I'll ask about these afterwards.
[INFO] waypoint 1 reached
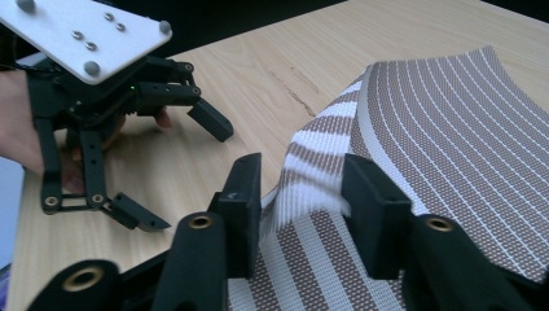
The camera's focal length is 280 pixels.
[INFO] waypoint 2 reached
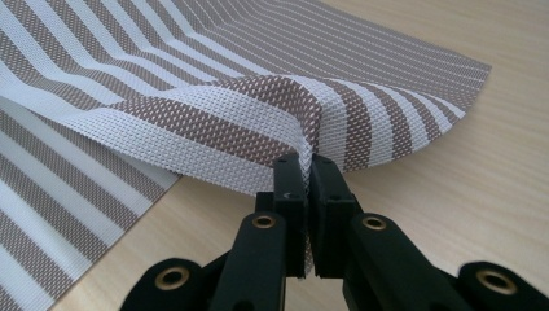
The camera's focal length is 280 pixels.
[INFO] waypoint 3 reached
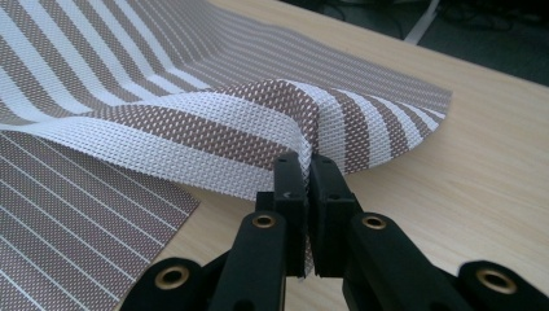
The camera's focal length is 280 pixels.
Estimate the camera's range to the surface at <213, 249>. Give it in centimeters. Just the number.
19.1

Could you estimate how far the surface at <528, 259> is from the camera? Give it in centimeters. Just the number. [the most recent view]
19.0

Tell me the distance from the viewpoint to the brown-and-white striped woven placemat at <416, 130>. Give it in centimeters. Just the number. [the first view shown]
24.7

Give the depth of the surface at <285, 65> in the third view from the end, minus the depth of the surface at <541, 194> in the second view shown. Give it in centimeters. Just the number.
15.1

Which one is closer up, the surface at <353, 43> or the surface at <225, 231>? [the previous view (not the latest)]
surface at <225, 231>

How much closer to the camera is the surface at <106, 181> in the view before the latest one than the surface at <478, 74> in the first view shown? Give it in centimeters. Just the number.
10.0

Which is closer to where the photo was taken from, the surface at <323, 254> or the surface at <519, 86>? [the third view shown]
surface at <323, 254>

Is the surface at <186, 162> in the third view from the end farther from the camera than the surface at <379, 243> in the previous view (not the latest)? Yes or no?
Yes.

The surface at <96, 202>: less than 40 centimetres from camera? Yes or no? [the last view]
Yes.

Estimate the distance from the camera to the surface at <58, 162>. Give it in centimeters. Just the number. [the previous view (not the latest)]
19.9

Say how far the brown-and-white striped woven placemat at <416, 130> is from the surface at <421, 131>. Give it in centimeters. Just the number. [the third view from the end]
0.4

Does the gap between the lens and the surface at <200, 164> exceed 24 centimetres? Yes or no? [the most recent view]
No.

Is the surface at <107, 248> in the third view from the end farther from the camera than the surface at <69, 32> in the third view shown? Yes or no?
No.

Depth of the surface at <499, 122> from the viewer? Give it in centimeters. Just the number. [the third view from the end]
24.5

